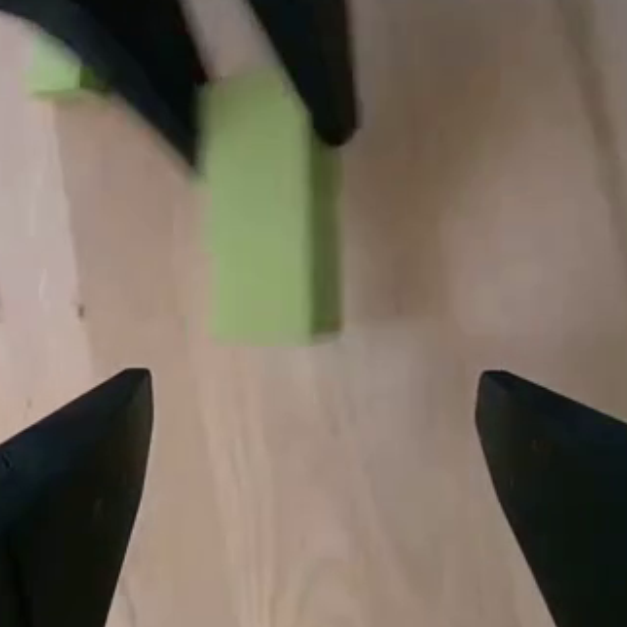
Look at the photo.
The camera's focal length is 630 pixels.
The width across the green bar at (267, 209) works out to 3 cm.
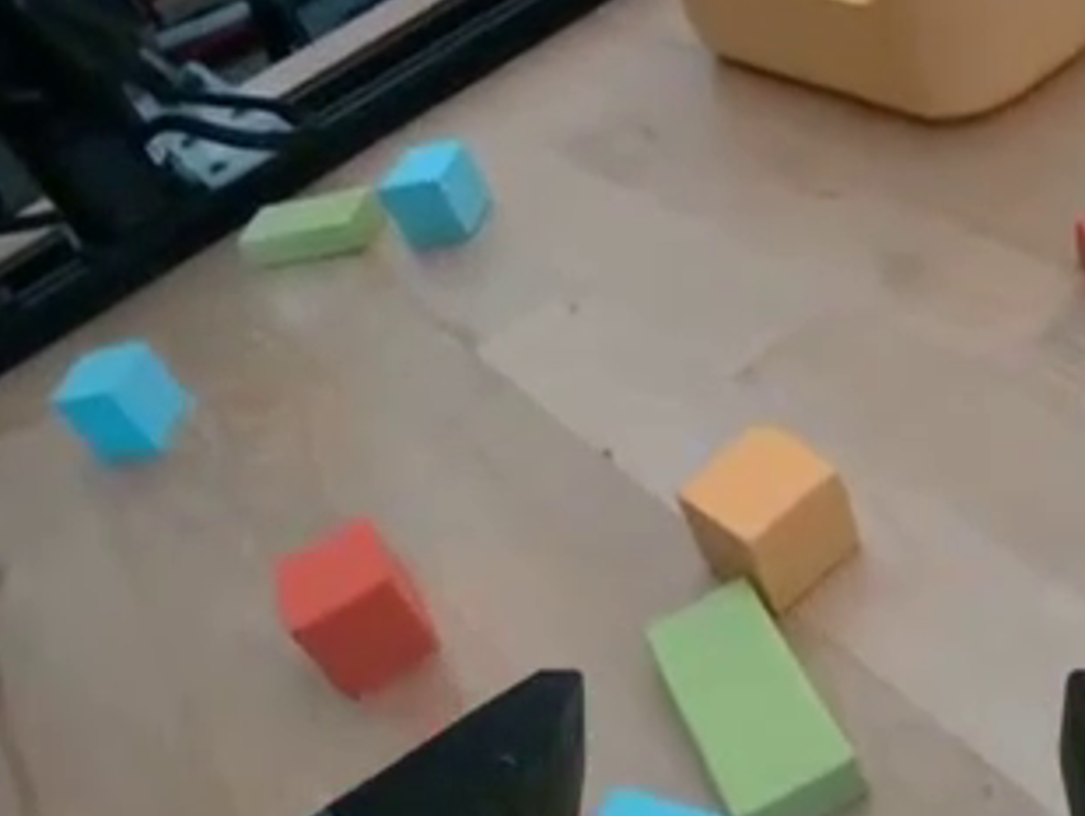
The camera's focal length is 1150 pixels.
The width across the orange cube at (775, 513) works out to 4 cm.
